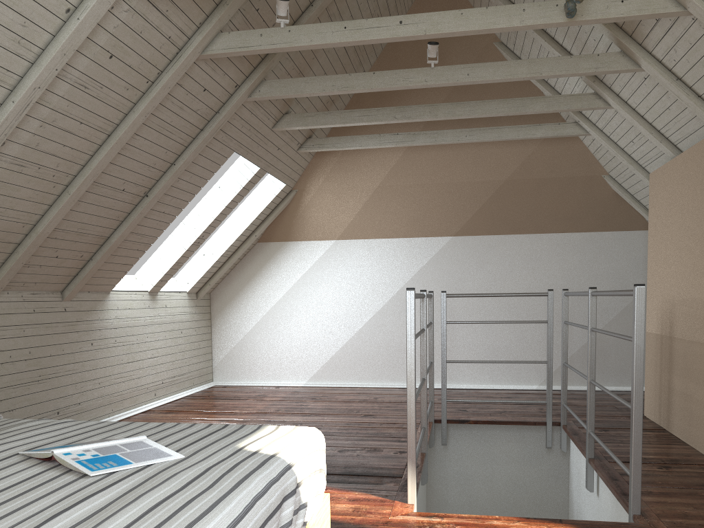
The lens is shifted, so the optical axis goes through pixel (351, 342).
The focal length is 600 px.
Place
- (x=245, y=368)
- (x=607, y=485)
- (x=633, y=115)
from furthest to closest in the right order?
(x=245, y=368) > (x=633, y=115) > (x=607, y=485)

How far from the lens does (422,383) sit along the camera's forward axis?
9.36 ft

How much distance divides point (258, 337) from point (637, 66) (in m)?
3.64

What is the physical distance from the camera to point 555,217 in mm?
4876

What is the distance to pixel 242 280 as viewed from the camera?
5.48 metres

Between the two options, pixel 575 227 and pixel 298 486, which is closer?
pixel 298 486

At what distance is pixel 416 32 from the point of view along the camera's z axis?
2.51 metres

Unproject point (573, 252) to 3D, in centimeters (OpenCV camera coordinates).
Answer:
(182, -74, 495)

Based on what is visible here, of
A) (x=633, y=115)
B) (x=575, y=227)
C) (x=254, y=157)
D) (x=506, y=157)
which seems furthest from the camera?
(x=575, y=227)

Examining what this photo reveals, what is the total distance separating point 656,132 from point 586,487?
6.67 feet

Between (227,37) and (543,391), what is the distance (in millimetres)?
3566

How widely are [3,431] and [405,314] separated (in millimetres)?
3984

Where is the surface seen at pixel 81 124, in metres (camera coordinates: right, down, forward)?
(-1.13, -0.91, 2.52)

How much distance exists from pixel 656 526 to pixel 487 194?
3.31 metres

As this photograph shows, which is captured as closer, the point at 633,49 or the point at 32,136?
the point at 32,136

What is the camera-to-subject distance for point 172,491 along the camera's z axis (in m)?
1.04

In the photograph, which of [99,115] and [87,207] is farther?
[87,207]

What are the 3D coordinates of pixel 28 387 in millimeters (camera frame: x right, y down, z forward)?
(-1717, 238, 3210)

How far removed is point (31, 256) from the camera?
2.98 metres

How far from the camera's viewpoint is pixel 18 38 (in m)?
1.98

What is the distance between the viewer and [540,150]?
453 cm

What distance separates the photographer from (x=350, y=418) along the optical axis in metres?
3.96

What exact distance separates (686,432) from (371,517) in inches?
78.0
